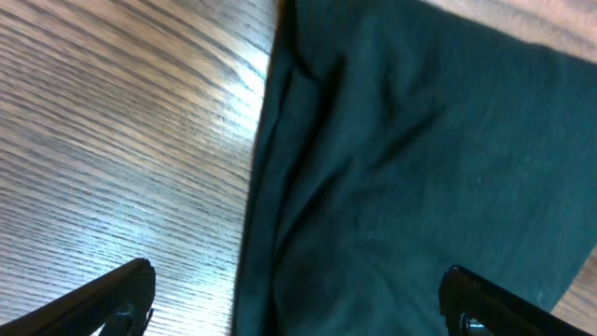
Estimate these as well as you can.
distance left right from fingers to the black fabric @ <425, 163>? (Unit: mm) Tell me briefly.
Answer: Roughly 73 mm to the right.
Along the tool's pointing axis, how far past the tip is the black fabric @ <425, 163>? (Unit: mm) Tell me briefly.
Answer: Something like 86 mm.
